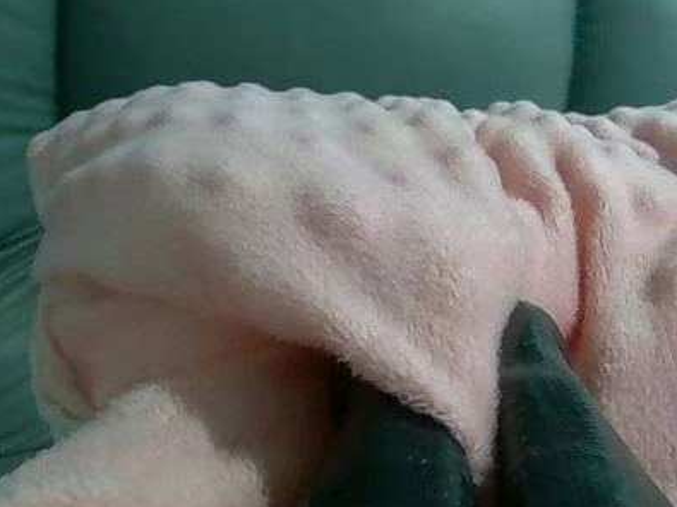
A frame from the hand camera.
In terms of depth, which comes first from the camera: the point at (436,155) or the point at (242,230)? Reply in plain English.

The point at (242,230), I think.

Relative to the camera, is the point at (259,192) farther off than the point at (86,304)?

no

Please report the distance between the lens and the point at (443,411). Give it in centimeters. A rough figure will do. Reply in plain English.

I'd say 6 centimeters.

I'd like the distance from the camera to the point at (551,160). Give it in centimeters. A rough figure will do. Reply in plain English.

Its depth is about 13 centimeters.

